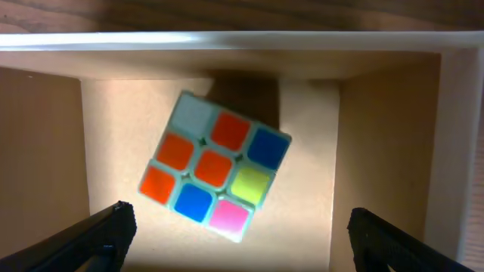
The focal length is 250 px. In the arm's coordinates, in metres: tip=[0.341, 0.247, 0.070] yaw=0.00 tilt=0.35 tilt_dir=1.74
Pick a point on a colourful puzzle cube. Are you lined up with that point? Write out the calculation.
Colourful puzzle cube: at (214, 166)
Spot straight below the gripper: (242, 205)
Gap right in the picture ≈ -0.013 m
Gap up in the picture ≈ 0.018 m
Picture right, in the arm's axes = (cos(yaw), sin(yaw)) = (cos(0.00), sin(0.00)) = (1.000, 0.000)
Picture up, in the arm's axes = (-sin(yaw), cos(yaw)) = (0.000, 1.000)
Move = gap right * picture right + gap up * picture up = -0.013 * (1.000, 0.000) + 0.018 * (0.000, 1.000) = (-0.013, 0.018) m
Goal = tip + move = (0.341, 0.247) + (-0.013, 0.018) = (0.328, 0.265) m
Distance to move = sqrt((-0.013)^2 + 0.018^2) = 0.022 m
Lined up (within 0.02 m)? 0.022 >= 0.02, so no
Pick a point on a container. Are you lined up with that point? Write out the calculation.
Container: at (226, 39)
Spot straight below the gripper: (242, 205)
Gap right in the picture ≈ -0.003 m
Gap up in the picture ≈ 0.065 m
Picture right, in the arm's axes = (cos(yaw), sin(yaw)) = (cos(0.00), sin(0.00)) = (1.000, 0.000)
Picture up, in the arm's axes = (-sin(yaw), cos(yaw)) = (0.000, 1.000)
Move = gap right * picture right + gap up * picture up = -0.003 * (1.000, 0.000) + 0.065 * (0.000, 1.000) = (-0.003, 0.065) m
Goal = tip + move = (0.341, 0.247) + (-0.003, 0.065) = (0.338, 0.312) m
Distance to move = sqrt((-0.003)^2 + 0.065^2) = 0.065 m
Lined up (within 0.02 m)? 0.065 >= 0.02, so no
